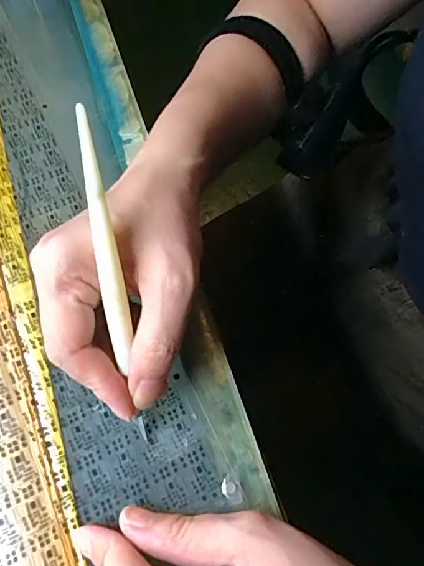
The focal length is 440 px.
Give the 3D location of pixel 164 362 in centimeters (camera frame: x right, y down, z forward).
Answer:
(-2.1, 3.4, 19.3)

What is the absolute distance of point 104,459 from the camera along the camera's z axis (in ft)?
0.701

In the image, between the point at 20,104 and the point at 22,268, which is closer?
the point at 22,268

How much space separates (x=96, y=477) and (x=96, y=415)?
2.9 cm

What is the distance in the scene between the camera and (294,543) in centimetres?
17.4

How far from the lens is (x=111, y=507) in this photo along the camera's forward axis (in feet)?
0.675

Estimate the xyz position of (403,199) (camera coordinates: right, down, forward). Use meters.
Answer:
(0.158, -0.069, 0.367)

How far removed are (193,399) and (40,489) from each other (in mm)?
82

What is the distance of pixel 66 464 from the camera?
212mm

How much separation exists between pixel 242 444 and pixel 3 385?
0.124 metres

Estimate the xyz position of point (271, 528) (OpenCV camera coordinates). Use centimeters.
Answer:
(2.4, 9.8, 17.8)

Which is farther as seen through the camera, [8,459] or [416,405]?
[416,405]

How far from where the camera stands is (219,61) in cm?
26.7

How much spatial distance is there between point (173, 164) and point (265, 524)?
165 millimetres

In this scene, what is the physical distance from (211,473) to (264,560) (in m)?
0.049

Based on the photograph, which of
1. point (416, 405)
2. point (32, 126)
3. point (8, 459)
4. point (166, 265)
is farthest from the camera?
point (416, 405)

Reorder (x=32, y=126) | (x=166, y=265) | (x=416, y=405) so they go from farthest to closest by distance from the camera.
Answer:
(x=416, y=405), (x=32, y=126), (x=166, y=265)

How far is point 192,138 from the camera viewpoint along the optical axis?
225mm

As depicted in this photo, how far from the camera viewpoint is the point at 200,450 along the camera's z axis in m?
0.214

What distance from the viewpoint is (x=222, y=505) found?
0.669 ft

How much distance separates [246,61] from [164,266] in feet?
0.498

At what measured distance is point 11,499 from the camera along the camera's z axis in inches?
8.03

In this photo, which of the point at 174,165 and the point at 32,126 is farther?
the point at 32,126
